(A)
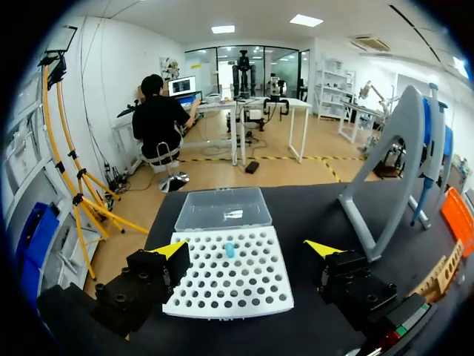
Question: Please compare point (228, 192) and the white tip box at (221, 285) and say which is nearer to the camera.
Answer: white tip box at (221, 285)

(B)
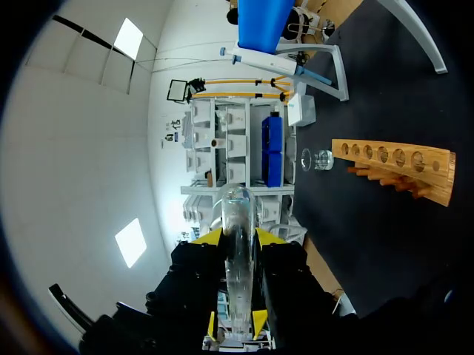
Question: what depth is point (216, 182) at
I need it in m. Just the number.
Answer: 2.143

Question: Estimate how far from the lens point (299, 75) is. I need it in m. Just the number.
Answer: 0.237

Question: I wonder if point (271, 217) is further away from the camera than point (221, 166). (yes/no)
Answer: No

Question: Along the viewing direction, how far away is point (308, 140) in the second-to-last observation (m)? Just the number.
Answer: 2.445

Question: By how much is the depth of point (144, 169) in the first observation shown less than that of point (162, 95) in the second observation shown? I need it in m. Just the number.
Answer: 0.327

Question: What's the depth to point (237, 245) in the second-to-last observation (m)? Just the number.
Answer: 0.172

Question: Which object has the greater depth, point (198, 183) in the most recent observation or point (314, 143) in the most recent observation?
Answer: point (198, 183) in the most recent observation

